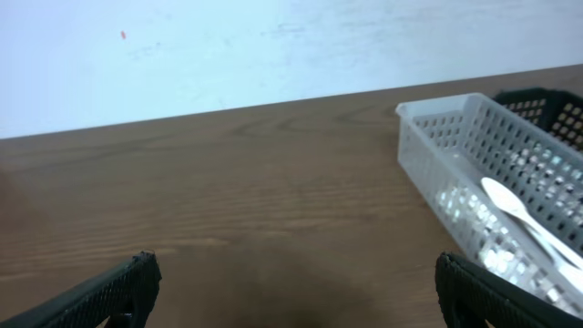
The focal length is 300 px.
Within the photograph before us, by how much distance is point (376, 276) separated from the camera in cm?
30.4

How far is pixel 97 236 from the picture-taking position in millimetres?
372

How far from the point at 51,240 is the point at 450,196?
0.482 metres

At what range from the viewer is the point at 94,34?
0.494 metres

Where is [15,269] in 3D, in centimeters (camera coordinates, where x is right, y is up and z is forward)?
(-32.2, -12.2, 34.0)

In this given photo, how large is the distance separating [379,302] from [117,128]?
1.869ft

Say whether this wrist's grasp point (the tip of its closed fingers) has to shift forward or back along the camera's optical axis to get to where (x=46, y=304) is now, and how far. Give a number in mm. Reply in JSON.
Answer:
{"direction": "back", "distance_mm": 34}

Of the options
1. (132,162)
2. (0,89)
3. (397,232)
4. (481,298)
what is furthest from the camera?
(0,89)

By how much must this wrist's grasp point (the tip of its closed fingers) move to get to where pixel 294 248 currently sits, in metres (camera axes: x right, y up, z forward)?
(0.002, -0.062, 0.243)

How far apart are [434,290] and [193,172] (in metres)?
0.359

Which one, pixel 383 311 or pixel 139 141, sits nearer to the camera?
pixel 383 311

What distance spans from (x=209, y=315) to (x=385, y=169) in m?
0.300

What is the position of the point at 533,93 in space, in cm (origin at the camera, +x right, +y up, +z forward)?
(33.9, 10.0, 41.3)

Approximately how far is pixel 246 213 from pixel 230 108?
11.84 inches

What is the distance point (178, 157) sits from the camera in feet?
1.630

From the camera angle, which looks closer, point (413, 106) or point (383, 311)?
point (383, 311)

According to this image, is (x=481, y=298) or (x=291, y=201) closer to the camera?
(x=481, y=298)

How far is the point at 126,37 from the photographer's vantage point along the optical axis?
50.3 cm

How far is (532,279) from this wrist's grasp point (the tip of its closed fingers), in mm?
242

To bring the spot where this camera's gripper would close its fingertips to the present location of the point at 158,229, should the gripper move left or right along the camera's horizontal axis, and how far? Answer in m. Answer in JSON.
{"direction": "left", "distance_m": 0.172}

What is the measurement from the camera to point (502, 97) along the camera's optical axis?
0.411m

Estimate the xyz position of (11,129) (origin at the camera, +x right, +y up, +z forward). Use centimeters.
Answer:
(-55.5, 6.8, 57.6)

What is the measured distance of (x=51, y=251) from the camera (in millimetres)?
357

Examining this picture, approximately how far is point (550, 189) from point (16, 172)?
0.771 metres

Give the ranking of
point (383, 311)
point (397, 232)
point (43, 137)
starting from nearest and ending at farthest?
point (383, 311)
point (397, 232)
point (43, 137)

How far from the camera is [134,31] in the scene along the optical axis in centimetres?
49.9

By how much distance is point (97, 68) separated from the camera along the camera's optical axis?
52.8 centimetres
